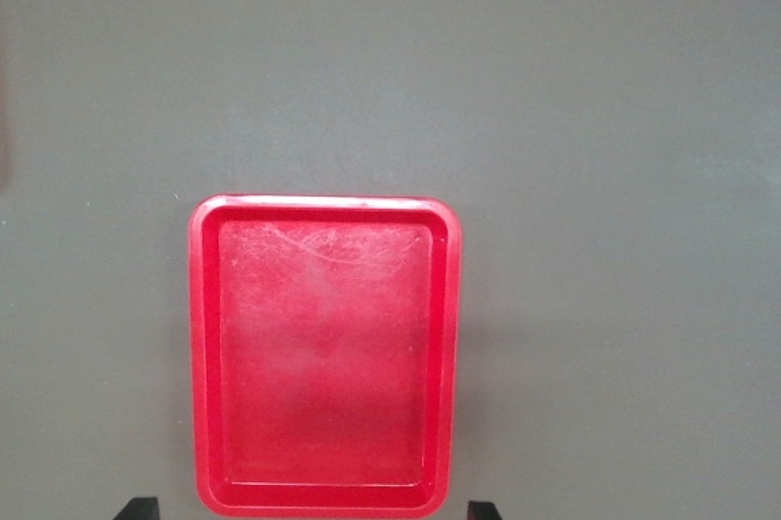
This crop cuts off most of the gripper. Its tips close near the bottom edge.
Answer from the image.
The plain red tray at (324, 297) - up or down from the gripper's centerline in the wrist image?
up
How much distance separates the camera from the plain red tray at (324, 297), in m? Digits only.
0.542
